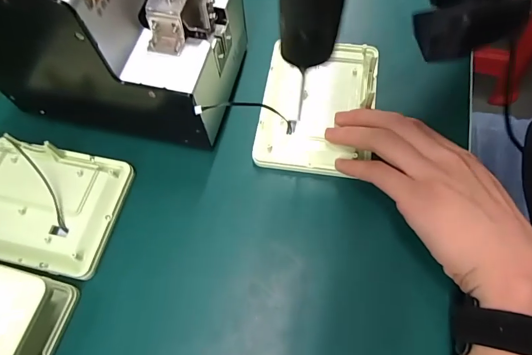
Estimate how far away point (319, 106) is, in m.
0.32
